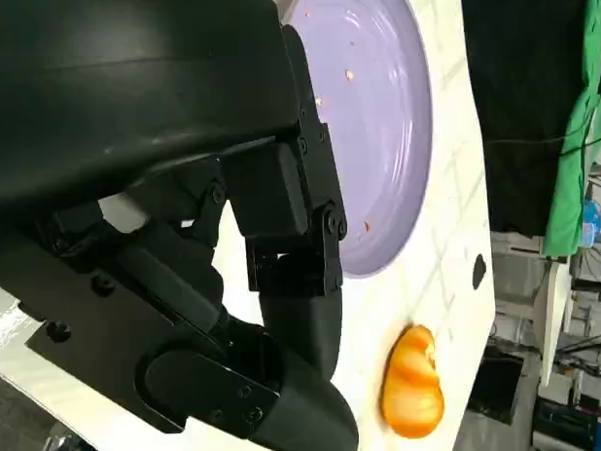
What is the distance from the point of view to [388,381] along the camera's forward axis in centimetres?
37.5

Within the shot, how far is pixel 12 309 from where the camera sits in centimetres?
13.6

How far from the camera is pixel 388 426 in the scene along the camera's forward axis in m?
0.40

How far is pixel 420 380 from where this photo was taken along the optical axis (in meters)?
0.37

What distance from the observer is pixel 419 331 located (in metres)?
0.40

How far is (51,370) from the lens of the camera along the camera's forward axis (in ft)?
0.48
